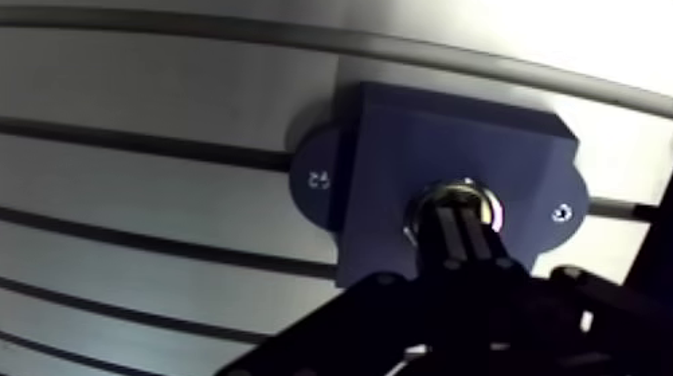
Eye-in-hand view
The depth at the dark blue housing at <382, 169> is 17.4 centimetres.
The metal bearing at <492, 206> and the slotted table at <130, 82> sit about 14.2 centimetres from each other.
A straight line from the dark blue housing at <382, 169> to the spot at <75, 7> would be 13.5 centimetres long.
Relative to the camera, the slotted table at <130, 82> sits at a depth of 18.4 centimetres.
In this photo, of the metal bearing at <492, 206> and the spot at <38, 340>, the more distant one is the spot at <38, 340>.
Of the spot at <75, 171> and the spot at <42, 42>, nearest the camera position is the spot at <42, 42>.
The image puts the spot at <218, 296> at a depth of 23.5 centimetres.
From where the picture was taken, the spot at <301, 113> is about 18.8 centimetres away.
